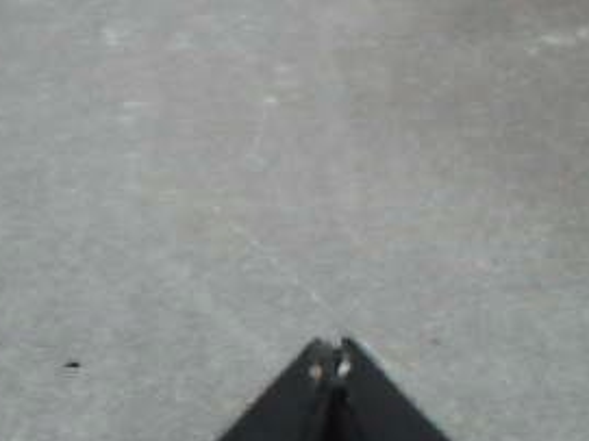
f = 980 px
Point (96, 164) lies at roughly 349 mm from the camera.
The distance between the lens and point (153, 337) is 283 mm.
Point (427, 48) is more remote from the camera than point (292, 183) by 72 mm.
